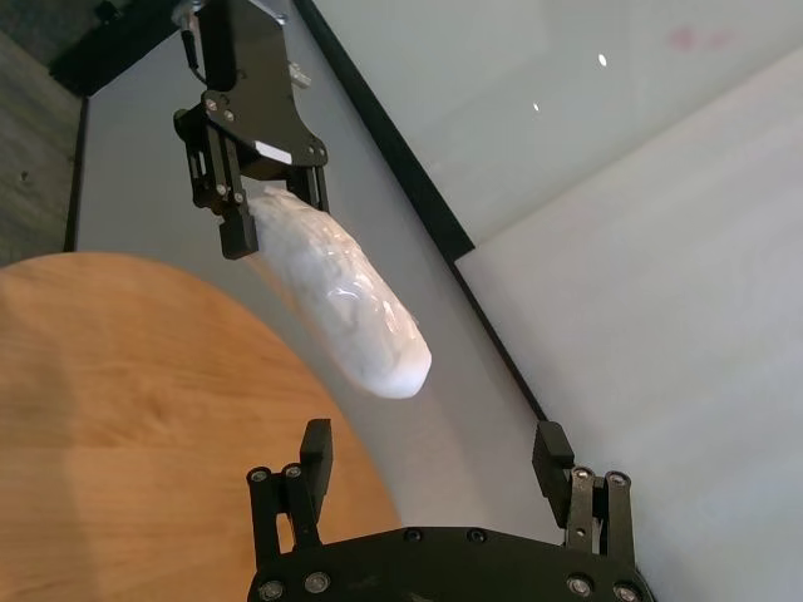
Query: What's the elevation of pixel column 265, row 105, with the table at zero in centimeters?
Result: 22.0 cm
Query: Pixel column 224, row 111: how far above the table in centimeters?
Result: 20.6 cm
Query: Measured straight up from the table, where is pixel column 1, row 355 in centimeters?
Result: 0.0 cm
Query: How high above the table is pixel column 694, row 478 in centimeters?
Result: 35.8 cm
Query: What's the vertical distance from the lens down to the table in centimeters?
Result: 26.6 cm
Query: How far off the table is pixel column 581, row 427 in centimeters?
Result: 28.2 cm
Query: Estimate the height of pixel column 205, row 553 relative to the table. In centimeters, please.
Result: 0.0 cm
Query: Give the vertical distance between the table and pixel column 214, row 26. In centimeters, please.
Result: 21.9 cm
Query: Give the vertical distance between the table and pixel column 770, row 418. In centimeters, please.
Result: 46.2 cm
